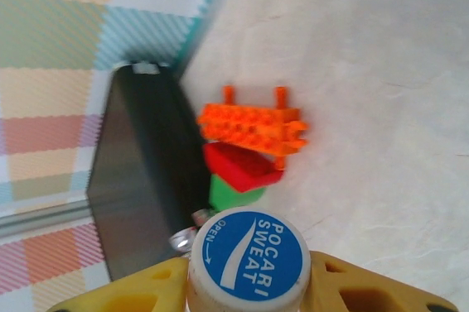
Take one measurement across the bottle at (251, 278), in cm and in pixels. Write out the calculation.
Real size ≈ 2.8 cm
Edge pixels: (188, 274), (307, 282)
Size in the image = √((307 − 188)² + (282 − 274)²) = 119 px
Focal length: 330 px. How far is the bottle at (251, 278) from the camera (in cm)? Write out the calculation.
Depth = focal length × real size ÷ size in the image = 330 × 2.8 ÷ 119 = 7.8 cm
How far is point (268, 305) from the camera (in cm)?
7.1
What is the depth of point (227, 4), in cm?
27.3
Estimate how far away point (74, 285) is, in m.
0.624
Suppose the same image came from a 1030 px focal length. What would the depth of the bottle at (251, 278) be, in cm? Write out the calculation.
Depth = focal length × real size ÷ size in the image = 1030 × 2.8 ÷ 119 = 24.2 cm
